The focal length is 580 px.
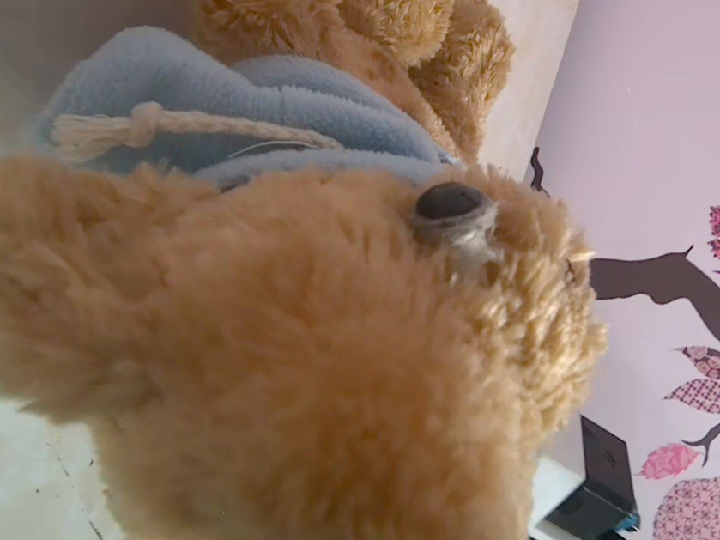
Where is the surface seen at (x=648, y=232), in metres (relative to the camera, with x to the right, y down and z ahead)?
(0.383, -0.048, 0.720)

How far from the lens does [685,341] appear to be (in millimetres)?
707

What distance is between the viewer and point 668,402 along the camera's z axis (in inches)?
28.35

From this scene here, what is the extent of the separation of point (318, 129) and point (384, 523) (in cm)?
8.4

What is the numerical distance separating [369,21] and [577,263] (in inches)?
5.71

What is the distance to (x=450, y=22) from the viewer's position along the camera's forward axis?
254 millimetres

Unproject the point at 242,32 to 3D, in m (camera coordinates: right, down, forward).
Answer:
(-0.036, -0.071, 0.180)

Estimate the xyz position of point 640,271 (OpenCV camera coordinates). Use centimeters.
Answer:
(37.3, 0.0, 72.7)

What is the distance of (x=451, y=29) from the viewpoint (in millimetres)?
252

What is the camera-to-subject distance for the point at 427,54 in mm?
240

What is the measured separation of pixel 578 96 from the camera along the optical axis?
75.0cm

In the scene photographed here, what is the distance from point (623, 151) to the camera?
72.8cm

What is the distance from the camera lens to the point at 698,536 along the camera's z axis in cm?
71.3

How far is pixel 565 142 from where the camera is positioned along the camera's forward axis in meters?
0.76

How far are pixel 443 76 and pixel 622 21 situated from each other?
0.61 m
